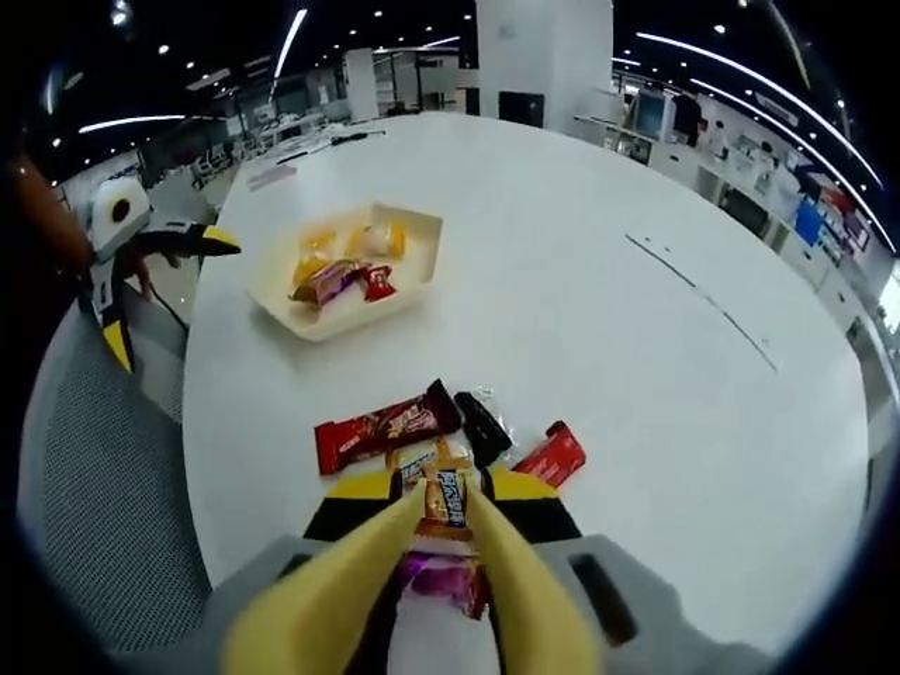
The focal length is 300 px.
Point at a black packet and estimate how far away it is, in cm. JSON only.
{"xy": [480, 426], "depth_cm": 18.0}
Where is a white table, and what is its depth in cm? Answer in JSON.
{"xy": [591, 308], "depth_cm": 25.8}
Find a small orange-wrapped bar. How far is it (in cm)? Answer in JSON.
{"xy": [447, 499], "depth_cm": 11.5}
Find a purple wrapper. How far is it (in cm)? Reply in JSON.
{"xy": [447, 580], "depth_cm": 11.6}
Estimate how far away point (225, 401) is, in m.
0.207
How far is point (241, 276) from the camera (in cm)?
33.1
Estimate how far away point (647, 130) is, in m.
1.399
